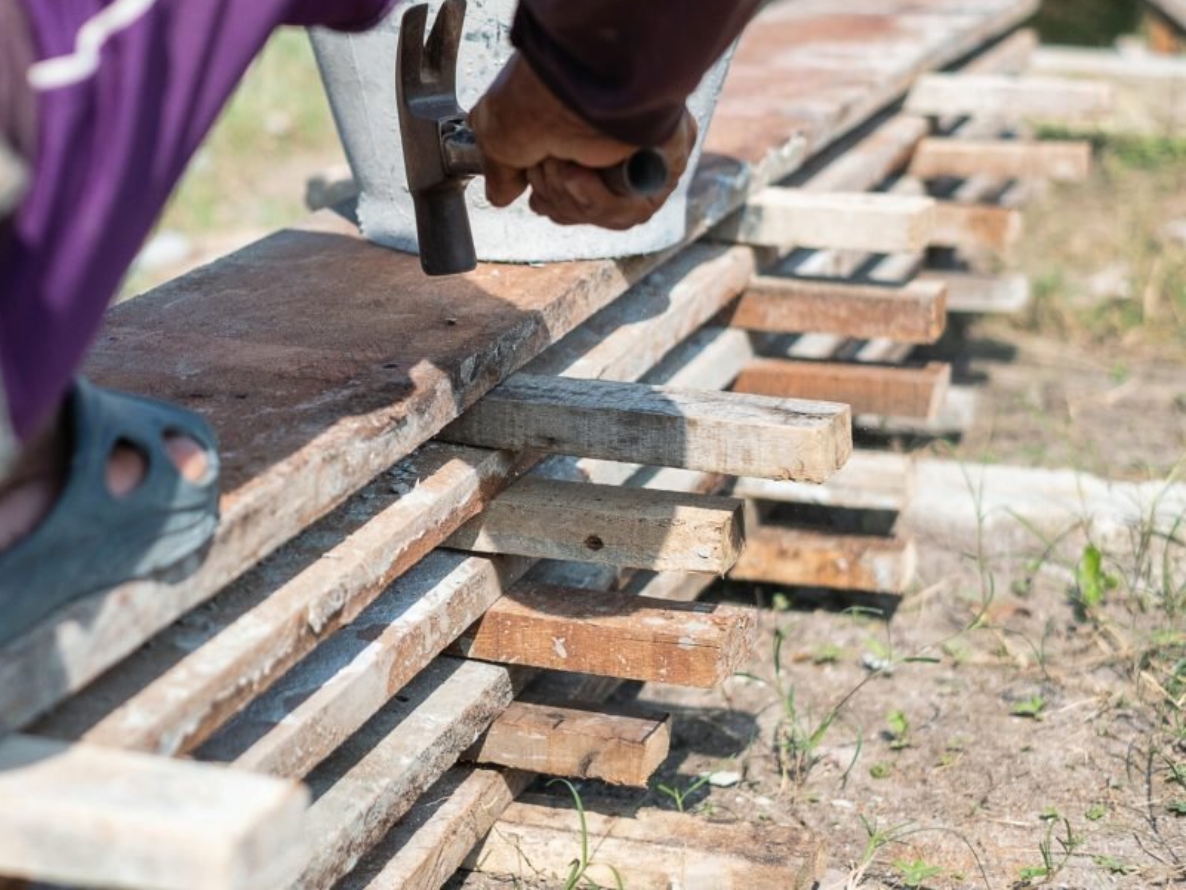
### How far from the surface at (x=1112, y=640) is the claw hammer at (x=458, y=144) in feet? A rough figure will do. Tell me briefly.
Around 2 feet.

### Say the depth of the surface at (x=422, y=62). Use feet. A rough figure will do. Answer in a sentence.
The depth is 5 feet.

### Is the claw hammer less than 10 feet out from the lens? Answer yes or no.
Yes

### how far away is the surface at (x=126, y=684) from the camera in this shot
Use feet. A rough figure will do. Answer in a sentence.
I'd say 4 feet.

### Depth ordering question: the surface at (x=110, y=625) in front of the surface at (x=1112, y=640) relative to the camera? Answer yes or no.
Yes

